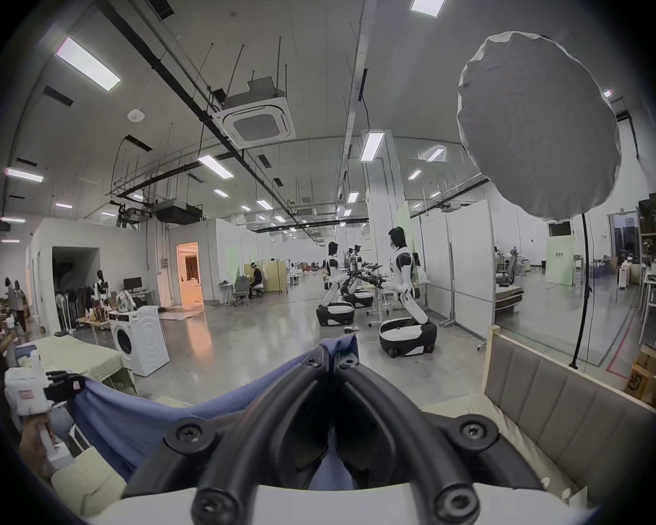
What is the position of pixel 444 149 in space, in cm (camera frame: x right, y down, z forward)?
(442.8, -431.4, 618.4)

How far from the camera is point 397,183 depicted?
579.6 cm

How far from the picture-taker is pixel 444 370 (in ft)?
5.715

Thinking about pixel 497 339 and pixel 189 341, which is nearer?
pixel 497 339

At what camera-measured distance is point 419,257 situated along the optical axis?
413.2 cm

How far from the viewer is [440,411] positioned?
2.405 ft

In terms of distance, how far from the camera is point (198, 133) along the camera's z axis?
4.051 metres

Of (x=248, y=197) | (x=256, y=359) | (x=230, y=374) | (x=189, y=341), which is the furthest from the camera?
(x=248, y=197)

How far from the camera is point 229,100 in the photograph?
6.578 ft

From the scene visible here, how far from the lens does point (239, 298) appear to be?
683.8cm

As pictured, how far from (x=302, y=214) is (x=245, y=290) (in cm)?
395.0

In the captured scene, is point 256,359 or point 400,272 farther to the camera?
point 256,359

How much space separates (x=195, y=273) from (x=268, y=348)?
230.83 inches

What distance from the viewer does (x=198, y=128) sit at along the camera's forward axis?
3.869 m

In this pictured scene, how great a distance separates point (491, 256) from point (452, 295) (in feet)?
3.908

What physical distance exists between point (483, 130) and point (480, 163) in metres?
0.172

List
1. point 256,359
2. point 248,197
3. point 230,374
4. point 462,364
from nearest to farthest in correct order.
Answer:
point 462,364 → point 230,374 → point 256,359 → point 248,197

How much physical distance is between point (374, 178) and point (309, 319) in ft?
14.885

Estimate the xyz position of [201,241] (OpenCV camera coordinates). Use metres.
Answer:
(-4.684, -0.773, 6.583)

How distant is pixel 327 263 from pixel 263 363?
2072 mm

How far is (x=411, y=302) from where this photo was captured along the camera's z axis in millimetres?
2323

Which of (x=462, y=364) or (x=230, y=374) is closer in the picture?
(x=462, y=364)

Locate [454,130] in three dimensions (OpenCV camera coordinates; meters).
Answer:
(4.188, -4.418, 5.002)
